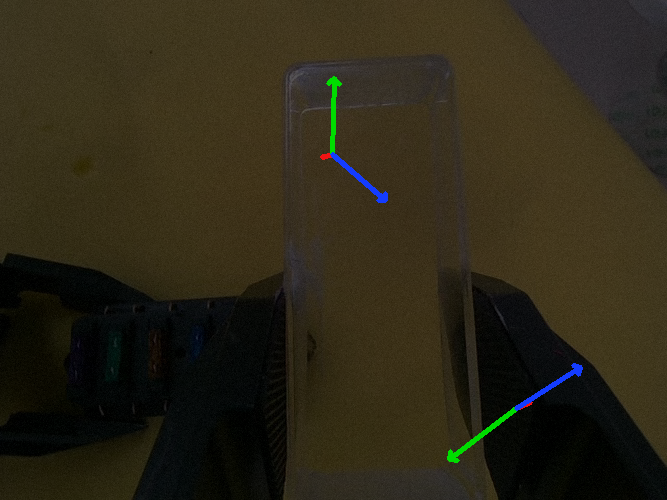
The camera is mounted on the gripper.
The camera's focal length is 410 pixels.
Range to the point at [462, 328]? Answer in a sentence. Measured from the camera, the point at [462, 328] is 8.1 cm away.
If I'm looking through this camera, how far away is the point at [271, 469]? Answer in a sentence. The point at [271, 469] sits 6.7 cm from the camera.
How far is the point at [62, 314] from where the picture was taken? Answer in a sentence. The distance between the lens and the point at [62, 314] is 19.1 cm.
